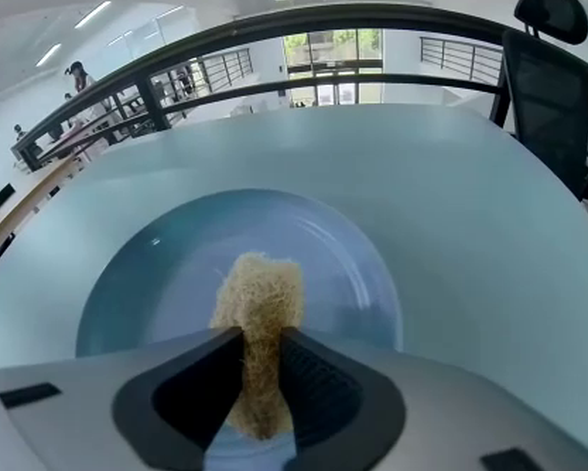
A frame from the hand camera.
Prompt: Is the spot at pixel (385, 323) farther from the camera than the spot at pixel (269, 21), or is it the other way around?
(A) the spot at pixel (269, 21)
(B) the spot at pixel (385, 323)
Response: A

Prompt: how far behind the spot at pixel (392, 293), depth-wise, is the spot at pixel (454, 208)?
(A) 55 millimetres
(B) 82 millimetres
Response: B

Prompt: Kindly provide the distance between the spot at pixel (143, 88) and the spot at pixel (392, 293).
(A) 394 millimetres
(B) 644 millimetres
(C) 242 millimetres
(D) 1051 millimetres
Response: D

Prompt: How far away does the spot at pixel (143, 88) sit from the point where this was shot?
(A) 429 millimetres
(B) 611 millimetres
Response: B

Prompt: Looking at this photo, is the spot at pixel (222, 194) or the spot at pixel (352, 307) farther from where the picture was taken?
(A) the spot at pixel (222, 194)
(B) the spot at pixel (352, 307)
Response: A

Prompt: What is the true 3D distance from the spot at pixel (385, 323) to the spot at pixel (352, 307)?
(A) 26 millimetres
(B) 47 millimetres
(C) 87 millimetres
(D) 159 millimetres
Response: A

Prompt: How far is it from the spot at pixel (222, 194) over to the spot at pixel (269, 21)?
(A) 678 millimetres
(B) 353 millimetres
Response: A

